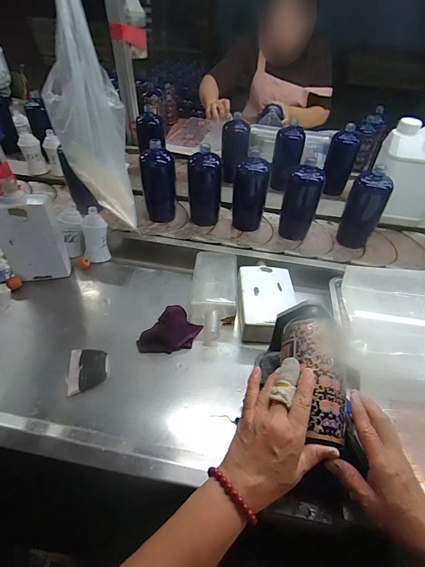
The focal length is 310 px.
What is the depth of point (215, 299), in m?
0.609
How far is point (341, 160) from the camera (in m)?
0.890
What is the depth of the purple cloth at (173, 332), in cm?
55.4
